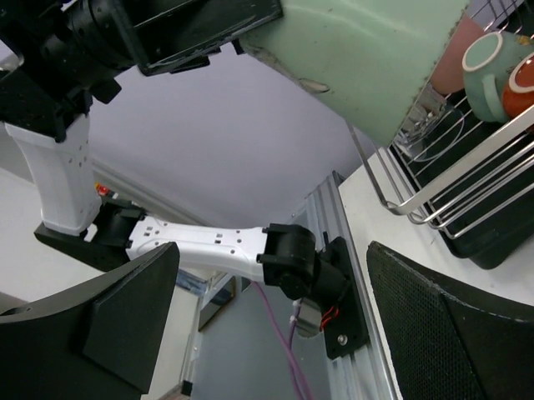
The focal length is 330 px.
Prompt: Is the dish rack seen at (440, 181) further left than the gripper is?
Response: No

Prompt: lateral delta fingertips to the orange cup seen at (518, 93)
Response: Right: 21.3 centimeters

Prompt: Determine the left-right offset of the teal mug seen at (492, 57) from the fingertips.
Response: Right: 21.8 centimeters

